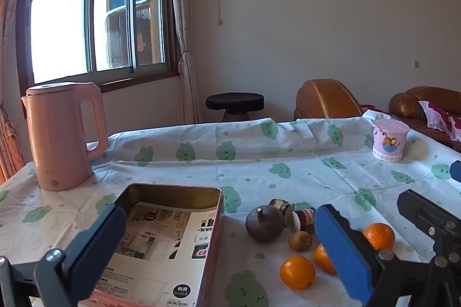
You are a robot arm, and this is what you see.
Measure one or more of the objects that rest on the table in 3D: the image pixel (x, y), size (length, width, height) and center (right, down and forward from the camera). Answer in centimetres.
1. orange fruit: [297, 272], [3.3, 2.9, 2.9], [7.1, 12.9, 20.7] cm
2. small brown fruit: [264, 223], [4.7, 2.8, 5.1], [4.3, 8.9, 27.5] cm

